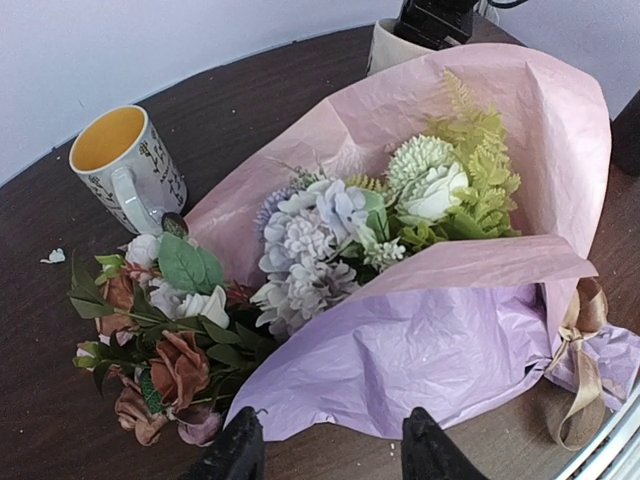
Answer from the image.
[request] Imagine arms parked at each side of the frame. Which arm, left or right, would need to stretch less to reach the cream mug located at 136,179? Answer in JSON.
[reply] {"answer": "left"}
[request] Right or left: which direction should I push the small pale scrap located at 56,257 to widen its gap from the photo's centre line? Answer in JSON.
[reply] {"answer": "left"}
